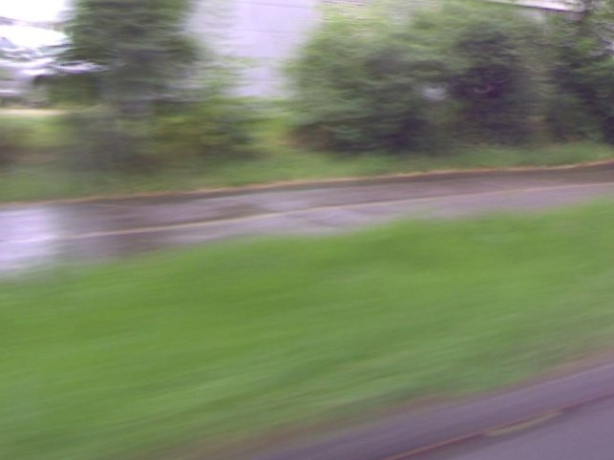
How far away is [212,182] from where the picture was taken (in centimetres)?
1258

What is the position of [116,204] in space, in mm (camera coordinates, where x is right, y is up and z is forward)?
(-2056, 303, 11145)

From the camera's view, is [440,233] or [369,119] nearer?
[440,233]

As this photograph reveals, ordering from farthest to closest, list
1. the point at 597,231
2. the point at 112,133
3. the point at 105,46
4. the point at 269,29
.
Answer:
1. the point at 269,29
2. the point at 112,133
3. the point at 105,46
4. the point at 597,231

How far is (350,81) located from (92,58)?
4206mm

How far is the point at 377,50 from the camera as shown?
15.3 meters

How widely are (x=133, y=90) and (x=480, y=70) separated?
6.36 m

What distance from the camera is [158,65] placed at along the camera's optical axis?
12361 millimetres

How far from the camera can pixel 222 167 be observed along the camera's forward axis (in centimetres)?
1291

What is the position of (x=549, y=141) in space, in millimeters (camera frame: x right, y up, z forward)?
(4388, 1492, 16785)

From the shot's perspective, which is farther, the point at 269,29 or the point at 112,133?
the point at 269,29

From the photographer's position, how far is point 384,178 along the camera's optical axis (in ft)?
45.3

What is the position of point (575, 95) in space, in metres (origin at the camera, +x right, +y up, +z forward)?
(5.12, 2.41, 17.52)

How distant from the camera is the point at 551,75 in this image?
18268 millimetres

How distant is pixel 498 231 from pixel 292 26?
51.0 feet

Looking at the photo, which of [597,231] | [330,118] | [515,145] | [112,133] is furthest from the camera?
[515,145]

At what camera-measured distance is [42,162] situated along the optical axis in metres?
12.5

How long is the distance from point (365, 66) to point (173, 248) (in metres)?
7.23

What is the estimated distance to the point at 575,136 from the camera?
1756 cm

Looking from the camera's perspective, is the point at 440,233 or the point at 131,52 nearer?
the point at 440,233

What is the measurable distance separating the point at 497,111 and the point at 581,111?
2475 millimetres

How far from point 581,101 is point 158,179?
8909 mm

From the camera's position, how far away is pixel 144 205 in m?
11.0
